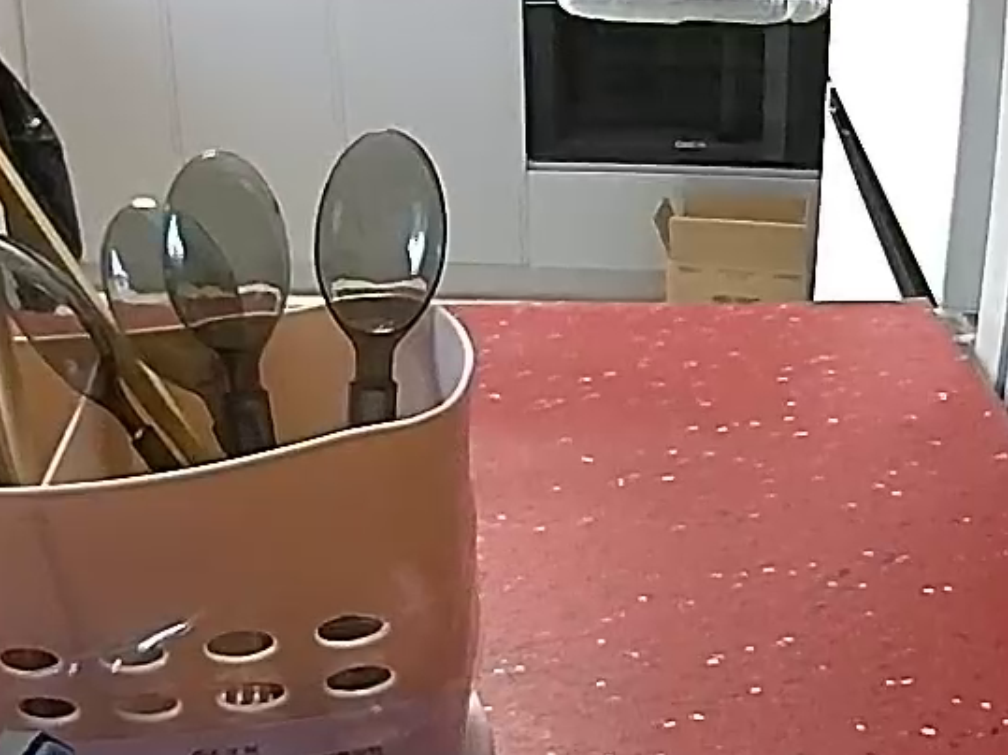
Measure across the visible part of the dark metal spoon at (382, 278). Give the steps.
True size: about 3.0 cm
Endpoints: (318, 278), (440, 278)
Size in the image = 440 - 318 = 122 px
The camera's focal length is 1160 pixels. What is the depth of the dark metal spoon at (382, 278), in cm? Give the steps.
Distance from the camera = focal length * true size / size in the image = 1160 * 3.0 / 122 = 28.5 cm
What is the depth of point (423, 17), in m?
1.952
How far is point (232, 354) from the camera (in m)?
0.278
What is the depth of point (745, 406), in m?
0.530
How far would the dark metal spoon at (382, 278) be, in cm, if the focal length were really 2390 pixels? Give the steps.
Distance from the camera = focal length * true size / size in the image = 2390 * 3.0 / 122 = 58.8 cm
